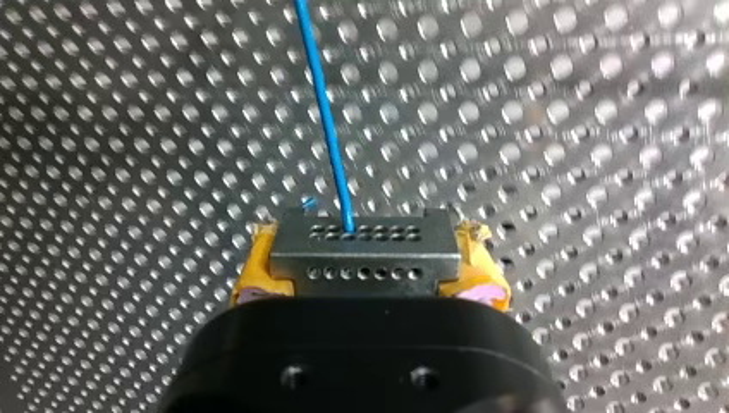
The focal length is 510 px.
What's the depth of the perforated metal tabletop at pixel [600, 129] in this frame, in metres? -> 0.235 metres
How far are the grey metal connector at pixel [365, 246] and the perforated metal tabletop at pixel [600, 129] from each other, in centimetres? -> 16.4 centimetres
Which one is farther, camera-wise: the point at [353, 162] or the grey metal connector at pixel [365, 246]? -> the point at [353, 162]
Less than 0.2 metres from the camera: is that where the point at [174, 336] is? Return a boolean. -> false
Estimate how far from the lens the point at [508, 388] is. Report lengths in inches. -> 2.9 inches
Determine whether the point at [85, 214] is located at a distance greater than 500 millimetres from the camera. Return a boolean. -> false
